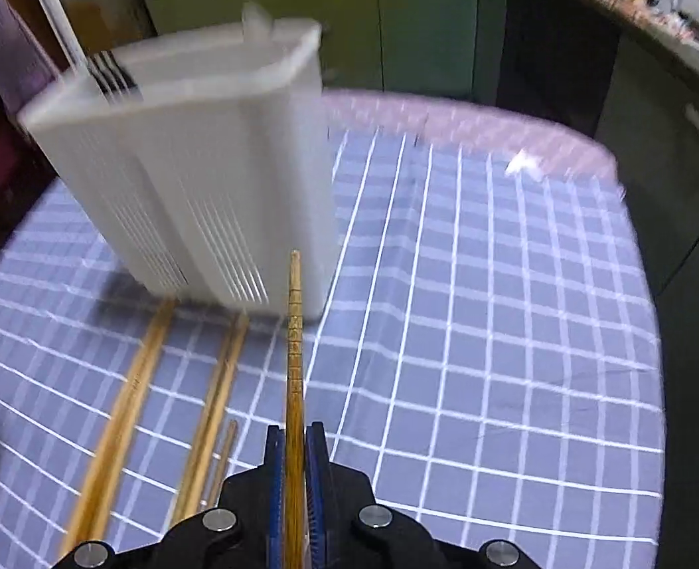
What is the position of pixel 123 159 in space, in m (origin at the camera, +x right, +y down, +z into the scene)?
(-0.098, -0.060, 0.159)

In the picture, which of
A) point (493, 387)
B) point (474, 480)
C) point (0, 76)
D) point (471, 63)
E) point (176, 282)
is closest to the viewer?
point (474, 480)

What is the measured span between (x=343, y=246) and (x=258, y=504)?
0.718 ft

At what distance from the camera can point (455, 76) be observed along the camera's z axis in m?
1.621

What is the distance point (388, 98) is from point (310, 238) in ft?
0.969

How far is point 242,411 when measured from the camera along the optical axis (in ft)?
0.712

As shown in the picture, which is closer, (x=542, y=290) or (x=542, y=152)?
(x=542, y=290)

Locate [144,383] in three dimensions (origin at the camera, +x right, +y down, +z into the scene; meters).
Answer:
(-0.127, 0.060, 0.226)

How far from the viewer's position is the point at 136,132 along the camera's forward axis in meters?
0.144

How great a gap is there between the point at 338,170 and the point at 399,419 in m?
0.214

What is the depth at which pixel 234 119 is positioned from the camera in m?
0.134

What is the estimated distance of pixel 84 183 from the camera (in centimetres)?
17.8

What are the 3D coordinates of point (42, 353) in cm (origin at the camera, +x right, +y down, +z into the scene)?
(-23.2, 4.6, 24.5)

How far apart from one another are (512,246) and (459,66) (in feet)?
5.381

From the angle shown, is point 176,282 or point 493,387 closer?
point 493,387

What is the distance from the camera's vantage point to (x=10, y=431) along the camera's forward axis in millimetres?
206

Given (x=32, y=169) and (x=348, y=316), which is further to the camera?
(x=32, y=169)

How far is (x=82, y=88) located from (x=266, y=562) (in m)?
0.243

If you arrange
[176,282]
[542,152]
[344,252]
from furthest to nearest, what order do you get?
[542,152]
[344,252]
[176,282]

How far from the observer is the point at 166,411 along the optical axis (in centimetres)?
21.7

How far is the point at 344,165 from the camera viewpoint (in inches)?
13.50

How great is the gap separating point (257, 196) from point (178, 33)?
5.473ft

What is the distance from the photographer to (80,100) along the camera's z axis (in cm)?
17.8
